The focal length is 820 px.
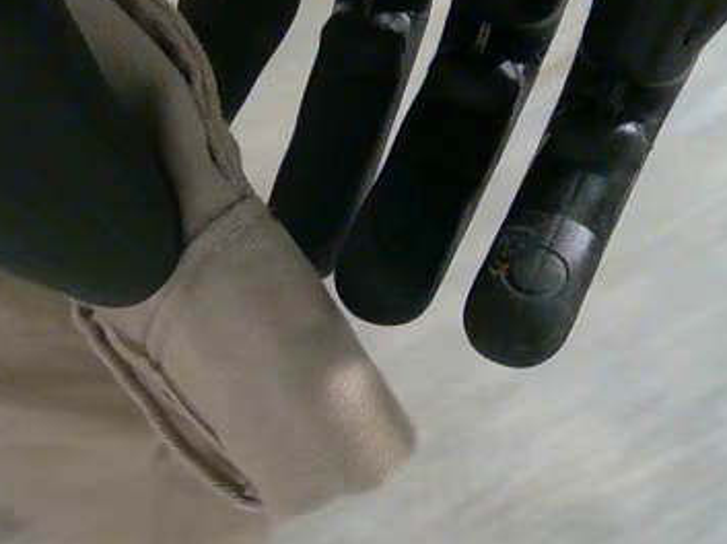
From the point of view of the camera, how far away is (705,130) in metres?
0.717

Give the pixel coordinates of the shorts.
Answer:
(260, 374)

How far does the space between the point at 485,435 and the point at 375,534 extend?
110mm

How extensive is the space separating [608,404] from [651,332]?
0.226 feet

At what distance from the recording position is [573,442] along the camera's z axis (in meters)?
0.616

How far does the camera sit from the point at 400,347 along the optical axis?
2.067 ft

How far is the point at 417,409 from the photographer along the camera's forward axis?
614 millimetres

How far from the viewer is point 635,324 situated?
25.71 inches

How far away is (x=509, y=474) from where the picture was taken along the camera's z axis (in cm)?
60.3

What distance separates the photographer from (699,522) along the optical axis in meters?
0.604

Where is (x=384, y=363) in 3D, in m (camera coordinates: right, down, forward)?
(0.015, 0.071, 0.624)

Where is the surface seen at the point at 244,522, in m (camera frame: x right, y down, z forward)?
(-0.086, 0.181, 0.570)

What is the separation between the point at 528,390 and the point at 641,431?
3.48 inches

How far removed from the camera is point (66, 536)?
55.4 centimetres

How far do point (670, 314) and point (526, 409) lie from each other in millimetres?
140
